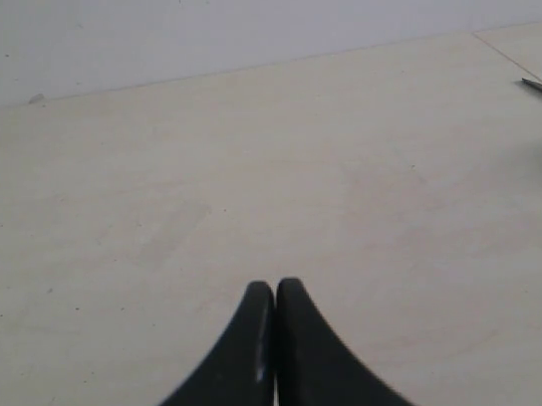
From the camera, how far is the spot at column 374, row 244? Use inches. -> 14.6 inches
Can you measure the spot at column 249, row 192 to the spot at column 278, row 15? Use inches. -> 12.1 inches
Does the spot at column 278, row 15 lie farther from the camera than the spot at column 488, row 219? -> Yes
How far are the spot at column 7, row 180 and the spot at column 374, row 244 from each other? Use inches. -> 14.9 inches
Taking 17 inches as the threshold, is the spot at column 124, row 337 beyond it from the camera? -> No
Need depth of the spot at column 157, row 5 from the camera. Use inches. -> 24.0 inches
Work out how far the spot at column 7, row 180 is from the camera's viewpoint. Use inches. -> 20.0 inches
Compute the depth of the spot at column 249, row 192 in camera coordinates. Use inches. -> 17.5 inches
